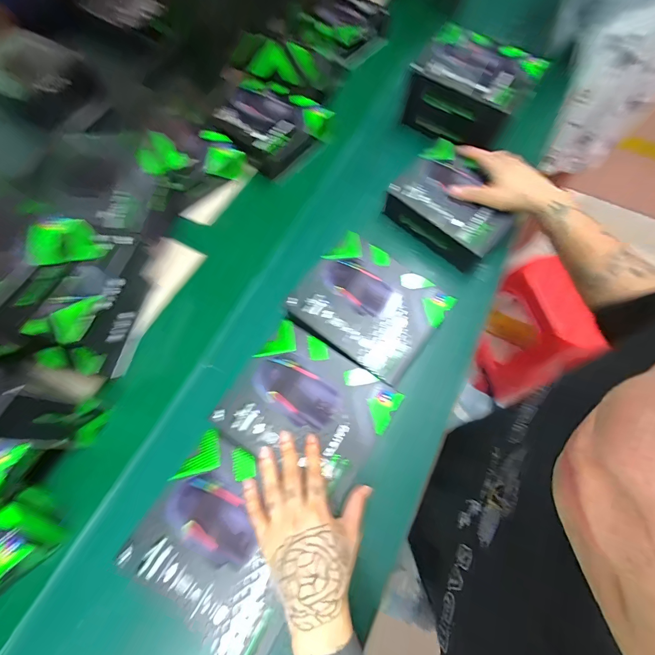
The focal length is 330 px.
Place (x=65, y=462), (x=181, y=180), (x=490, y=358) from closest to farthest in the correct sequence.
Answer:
(x=65, y=462), (x=181, y=180), (x=490, y=358)

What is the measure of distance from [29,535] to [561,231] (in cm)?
75.5

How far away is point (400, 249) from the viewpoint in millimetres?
610

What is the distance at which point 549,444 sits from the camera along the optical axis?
274 mm

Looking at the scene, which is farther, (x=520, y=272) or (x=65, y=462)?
(x=520, y=272)

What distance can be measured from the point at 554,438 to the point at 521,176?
399 mm

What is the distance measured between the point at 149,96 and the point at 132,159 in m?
0.44

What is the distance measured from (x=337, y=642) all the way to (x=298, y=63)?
2.636ft

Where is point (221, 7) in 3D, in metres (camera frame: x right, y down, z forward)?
(-0.280, -0.842, 0.862)

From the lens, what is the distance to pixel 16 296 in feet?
1.17

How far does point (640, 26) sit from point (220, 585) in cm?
106.0

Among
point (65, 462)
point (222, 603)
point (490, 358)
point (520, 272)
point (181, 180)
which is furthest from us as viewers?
point (490, 358)

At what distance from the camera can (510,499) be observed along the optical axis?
26.3 cm

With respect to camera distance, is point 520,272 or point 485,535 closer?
point 485,535

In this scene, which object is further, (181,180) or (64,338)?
(181,180)

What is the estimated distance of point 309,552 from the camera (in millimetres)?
307

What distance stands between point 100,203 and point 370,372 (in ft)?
1.46

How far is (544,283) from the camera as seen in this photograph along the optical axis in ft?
2.63

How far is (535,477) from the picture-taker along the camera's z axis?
0.26 meters

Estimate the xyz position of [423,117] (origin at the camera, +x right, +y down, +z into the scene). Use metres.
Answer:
(0.177, -0.385, 0.600)

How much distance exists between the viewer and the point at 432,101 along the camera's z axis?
56.3 centimetres

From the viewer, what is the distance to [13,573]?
0.35 m

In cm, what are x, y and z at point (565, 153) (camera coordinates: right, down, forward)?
(55.6, -40.6, 76.5)
